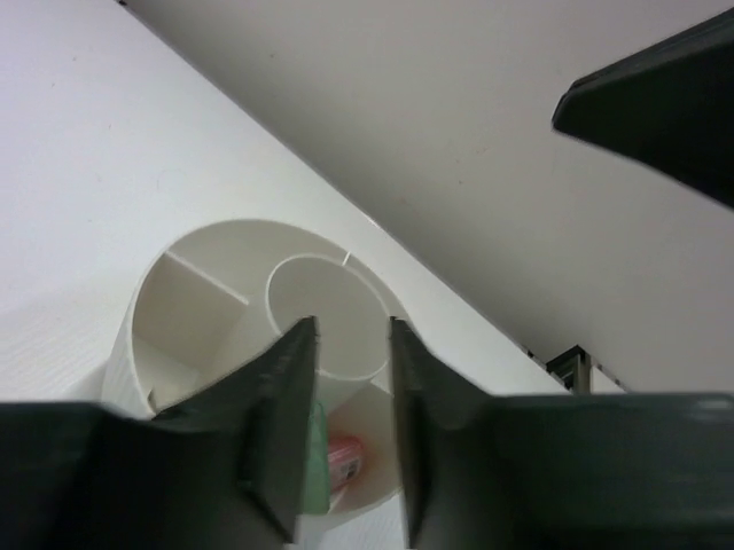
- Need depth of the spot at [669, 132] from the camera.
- I'd estimate 121 mm.
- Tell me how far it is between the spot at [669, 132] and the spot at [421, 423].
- roughly 108 mm
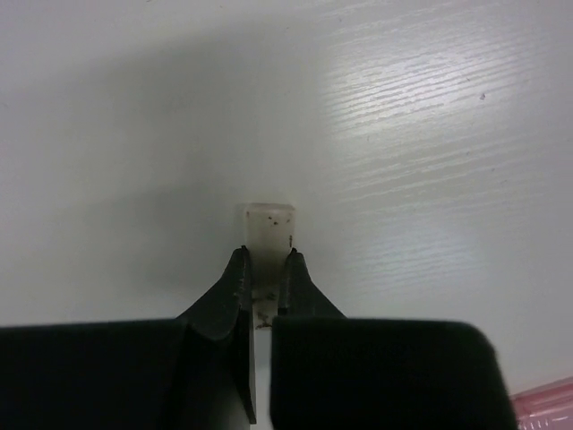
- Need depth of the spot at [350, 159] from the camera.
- I'd estimate 140 mm.
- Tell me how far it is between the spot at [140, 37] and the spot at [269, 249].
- roughly 94 mm
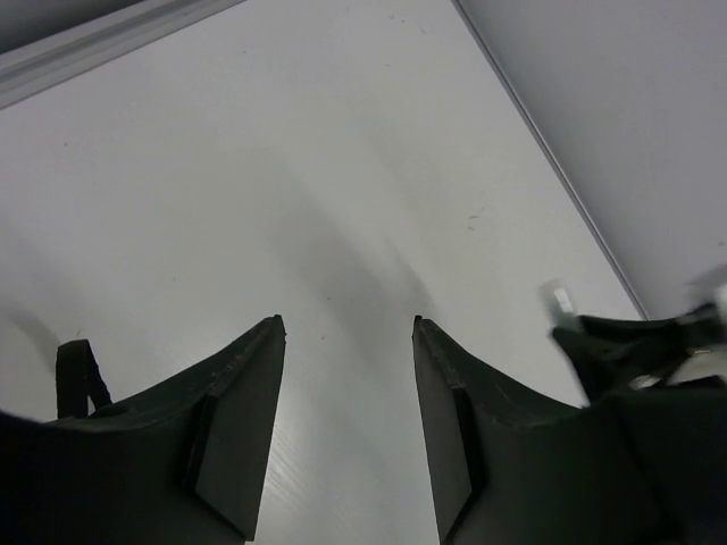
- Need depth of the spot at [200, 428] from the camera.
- I'd estimate 78 mm.
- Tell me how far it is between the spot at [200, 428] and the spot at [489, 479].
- roughly 49 mm
